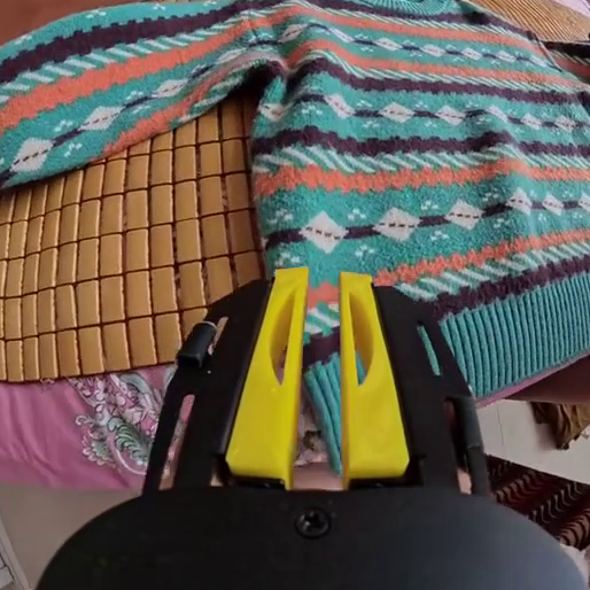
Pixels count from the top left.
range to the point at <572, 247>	24.9 centimetres
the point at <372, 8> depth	32.0 centimetres
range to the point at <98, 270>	23.5 centimetres
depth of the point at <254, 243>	24.5 centimetres
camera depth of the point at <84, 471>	21.6 centimetres
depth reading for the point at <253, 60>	24.3 centimetres
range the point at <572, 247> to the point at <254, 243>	31.2 centimetres
